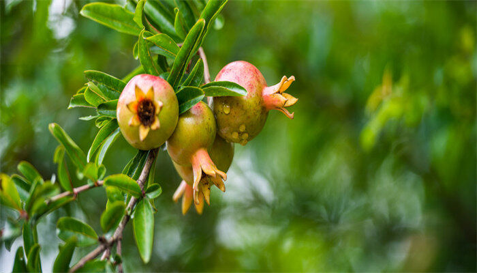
(1) The twig at <75, 191> is less than 0.6 meters from camera, true?
A: No
B: Yes
Solution: B
(2) What depth does the camera see the sunlit leaf at <144, 228> at?
A: 0.179 meters
B: 0.730 meters
C: 0.361 meters
Solution: C
(3) how far is it the twig at <75, 191> to the sunlit leaf at <144, 228>
A: 0.091 meters
B: 0.166 meters
C: 0.027 meters
D: 0.050 meters
Solution: D
(4) The green leaf at <185, 54> and the green pomegranate at <195, 144>: distance?
A: 0.196 meters
B: 0.109 meters
C: 0.060 meters
Solution: C
